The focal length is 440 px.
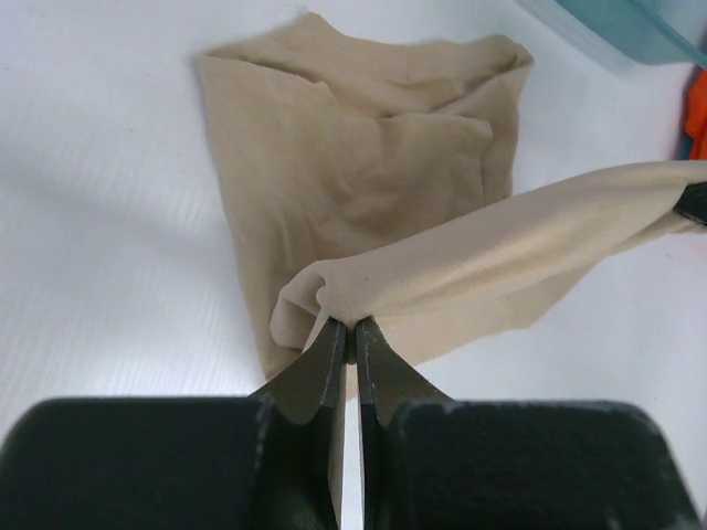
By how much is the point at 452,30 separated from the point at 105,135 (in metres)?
0.25

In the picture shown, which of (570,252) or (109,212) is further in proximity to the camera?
(109,212)

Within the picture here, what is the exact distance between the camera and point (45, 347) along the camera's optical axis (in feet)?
0.78

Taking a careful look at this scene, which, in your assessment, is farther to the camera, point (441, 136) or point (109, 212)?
point (441, 136)

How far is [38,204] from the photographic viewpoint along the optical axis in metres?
0.23

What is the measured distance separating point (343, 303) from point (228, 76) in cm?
18.8

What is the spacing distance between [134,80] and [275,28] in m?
0.09

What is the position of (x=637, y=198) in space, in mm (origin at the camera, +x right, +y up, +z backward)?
(115, 29, -168)

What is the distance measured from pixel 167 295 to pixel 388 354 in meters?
0.20

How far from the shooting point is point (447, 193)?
1.060 feet

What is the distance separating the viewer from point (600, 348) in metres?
0.43

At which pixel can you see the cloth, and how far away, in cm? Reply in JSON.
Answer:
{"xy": [442, 265], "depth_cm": 15.3}

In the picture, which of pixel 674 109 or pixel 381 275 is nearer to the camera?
pixel 381 275

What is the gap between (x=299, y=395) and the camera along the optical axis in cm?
7.9

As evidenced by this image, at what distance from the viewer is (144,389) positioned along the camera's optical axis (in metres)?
0.26

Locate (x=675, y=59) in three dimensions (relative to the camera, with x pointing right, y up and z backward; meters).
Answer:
(0.293, 0.190, -0.377)

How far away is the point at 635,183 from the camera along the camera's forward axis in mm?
166

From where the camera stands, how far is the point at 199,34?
0.827ft
